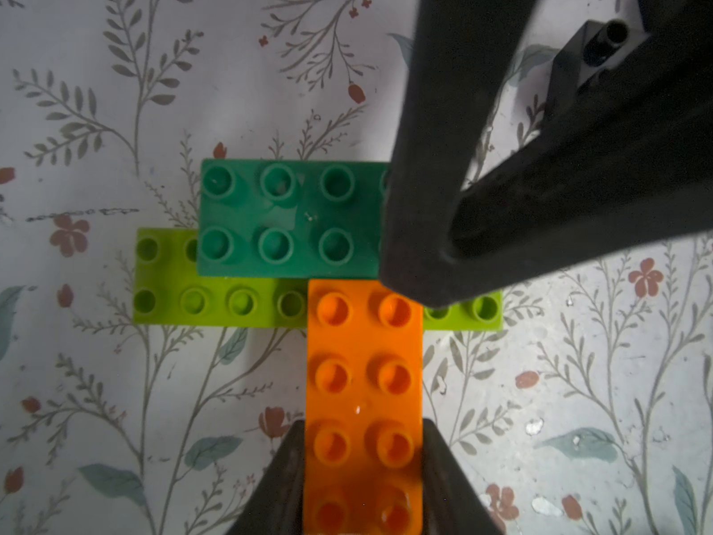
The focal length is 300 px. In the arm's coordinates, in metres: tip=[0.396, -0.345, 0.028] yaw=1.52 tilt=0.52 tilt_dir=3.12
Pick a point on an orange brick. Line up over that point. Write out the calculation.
Orange brick: pixel (362, 371)
Going straight down, the gripper lands at: (368, 433)
Offset right in the picture ≈ -0.001 m
Offset up in the picture ≈ 0.024 m
Picture right, in the arm's axes = (cos(yaw), sin(yaw)) = (cos(1.52), sin(1.52)) = (0.051, 0.999)
Picture up, in the arm's axes = (-sin(yaw), cos(yaw)) = (-0.999, 0.051)
Move = offset right × picture right + offset up × picture up = -0.001 × (0.051, 0.999) + 0.024 × (-0.999, 0.051) = (-0.024, 0.000) m
Goal = tip + move = (0.396, -0.345) + (-0.024, 0.000) = (0.372, -0.345) m
Distance to move = √((-0.024)² + 0.000²) = 0.024 m
Already lined up (within 0.02 m)? 0.024 ≥ 0.02, so no
